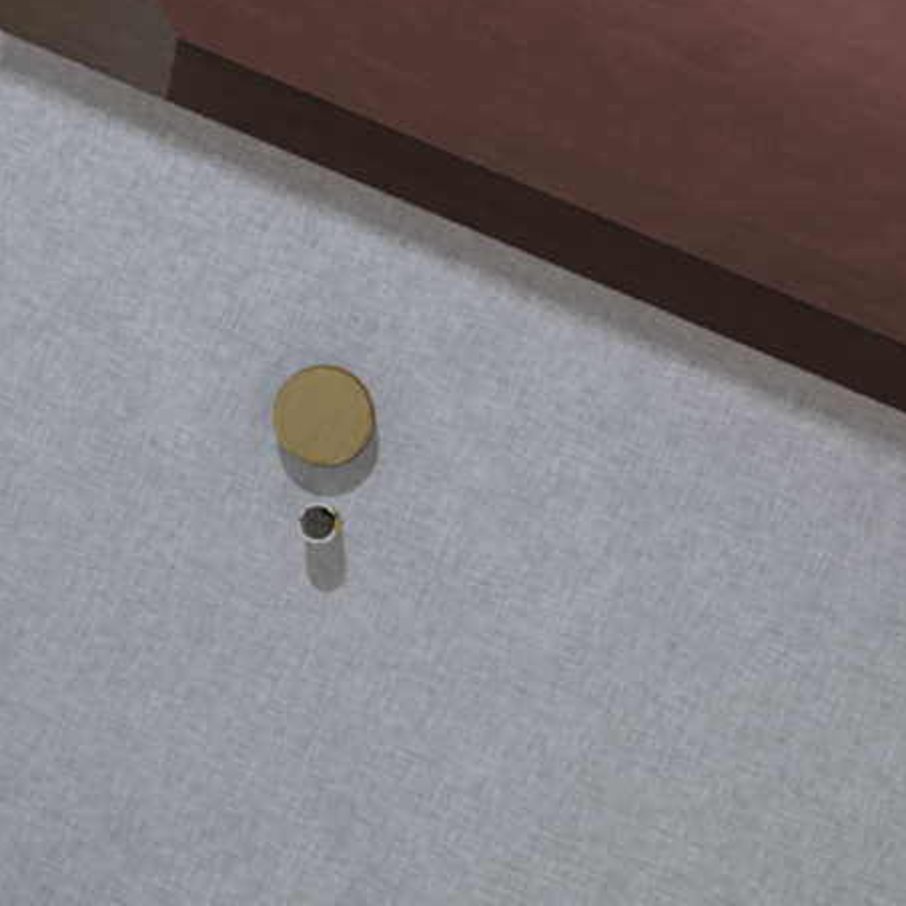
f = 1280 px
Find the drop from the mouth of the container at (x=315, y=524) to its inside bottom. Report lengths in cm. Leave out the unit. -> 4.7
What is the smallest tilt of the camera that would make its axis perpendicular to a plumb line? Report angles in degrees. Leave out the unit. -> 87
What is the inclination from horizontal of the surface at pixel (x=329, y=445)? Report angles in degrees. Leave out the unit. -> 0
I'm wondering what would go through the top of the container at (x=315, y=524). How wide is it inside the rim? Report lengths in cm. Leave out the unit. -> 2.8
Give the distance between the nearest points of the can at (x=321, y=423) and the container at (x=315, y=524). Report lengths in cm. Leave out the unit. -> 3.0
